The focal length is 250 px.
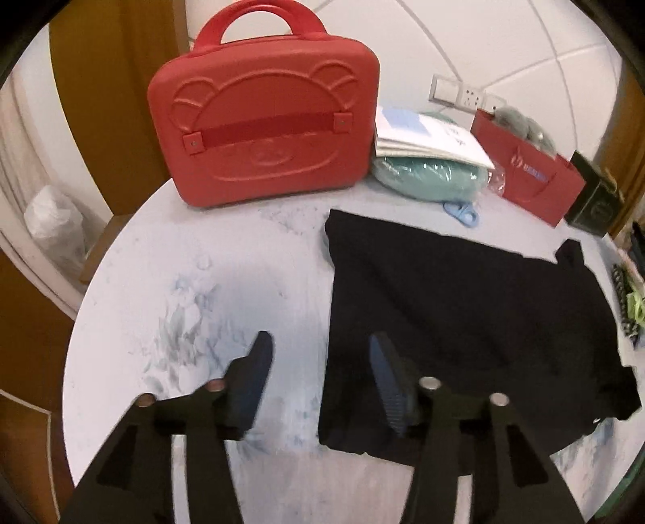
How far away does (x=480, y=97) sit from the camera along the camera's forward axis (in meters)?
0.460

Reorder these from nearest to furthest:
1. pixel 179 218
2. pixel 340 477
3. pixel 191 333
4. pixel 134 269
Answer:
pixel 340 477, pixel 191 333, pixel 134 269, pixel 179 218

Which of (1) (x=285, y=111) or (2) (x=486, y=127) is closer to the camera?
(1) (x=285, y=111)

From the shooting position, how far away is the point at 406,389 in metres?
0.077

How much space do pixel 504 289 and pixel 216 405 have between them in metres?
0.357

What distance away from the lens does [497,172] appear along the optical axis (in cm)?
31.7

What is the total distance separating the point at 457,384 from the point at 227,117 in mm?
392

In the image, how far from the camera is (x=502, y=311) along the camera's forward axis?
0.254m

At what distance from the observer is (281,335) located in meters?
0.251

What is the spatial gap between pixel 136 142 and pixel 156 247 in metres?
0.482

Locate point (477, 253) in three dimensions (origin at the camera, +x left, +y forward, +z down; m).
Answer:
(-0.231, 0.311, -0.029)

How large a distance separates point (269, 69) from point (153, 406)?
0.306 metres

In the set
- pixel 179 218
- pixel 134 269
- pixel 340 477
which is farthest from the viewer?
pixel 179 218

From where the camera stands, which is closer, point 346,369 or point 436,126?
point 346,369

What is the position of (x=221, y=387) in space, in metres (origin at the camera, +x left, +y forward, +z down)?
(0.034, 0.077, 0.041)

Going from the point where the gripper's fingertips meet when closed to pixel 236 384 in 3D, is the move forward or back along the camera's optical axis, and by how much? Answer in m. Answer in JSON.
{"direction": "back", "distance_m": 0.051}

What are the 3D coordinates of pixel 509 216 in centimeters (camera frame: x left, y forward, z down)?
(-37.4, 37.4, -11.1)

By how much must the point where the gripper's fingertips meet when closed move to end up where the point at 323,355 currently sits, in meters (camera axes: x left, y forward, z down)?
(-0.005, 0.109, 0.047)

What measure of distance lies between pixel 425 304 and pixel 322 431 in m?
0.176

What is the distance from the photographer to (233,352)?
23.8 centimetres

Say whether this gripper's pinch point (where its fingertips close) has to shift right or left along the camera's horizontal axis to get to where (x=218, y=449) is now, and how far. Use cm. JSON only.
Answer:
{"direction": "left", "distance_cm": 2.6}

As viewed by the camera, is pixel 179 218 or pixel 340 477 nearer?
pixel 340 477

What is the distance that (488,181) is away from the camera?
0.326 metres

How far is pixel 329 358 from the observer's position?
23.5 cm

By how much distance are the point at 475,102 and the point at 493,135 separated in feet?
0.999

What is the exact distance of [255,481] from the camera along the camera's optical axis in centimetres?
16.2

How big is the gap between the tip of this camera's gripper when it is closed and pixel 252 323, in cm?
14.7
